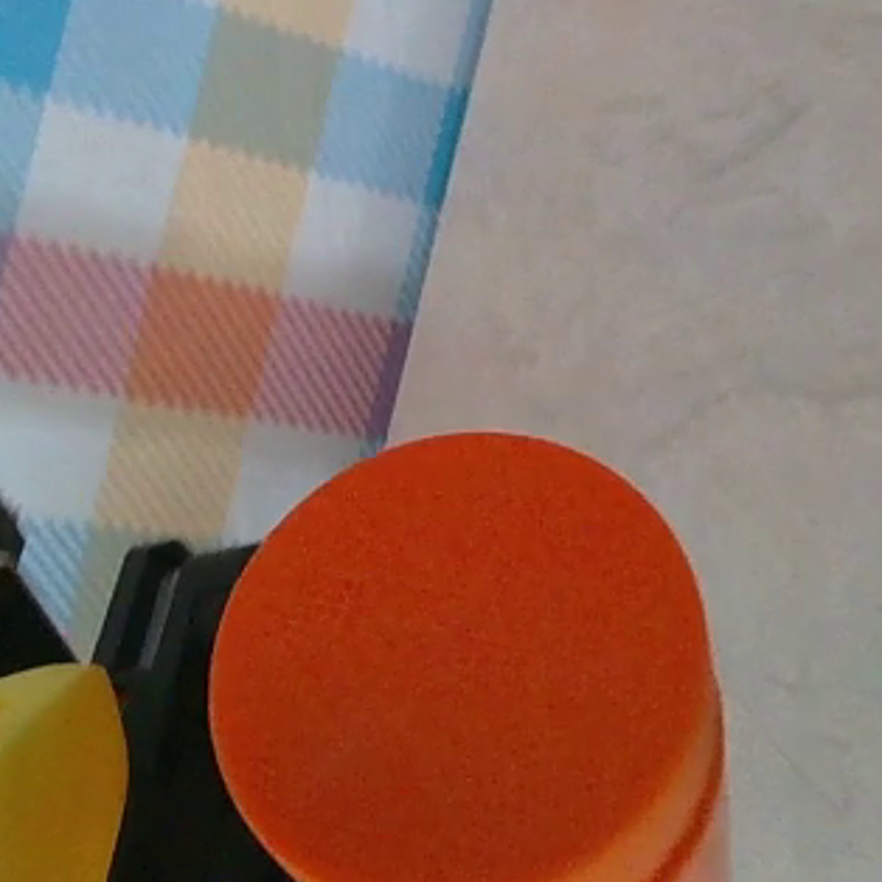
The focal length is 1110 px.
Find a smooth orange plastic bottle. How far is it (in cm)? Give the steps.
Position in the image: (470, 714)
Edge pixels: (212, 703), (717, 703)
Apparent size = 717 - 212 = 505 px
Actual size ≈ 4.6 cm
Distance = focal length · actual size / apparent size = 1110 · 4.6 / 505 = 10.1 cm
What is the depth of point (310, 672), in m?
0.10
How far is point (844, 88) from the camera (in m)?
0.44
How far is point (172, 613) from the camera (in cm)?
18.9
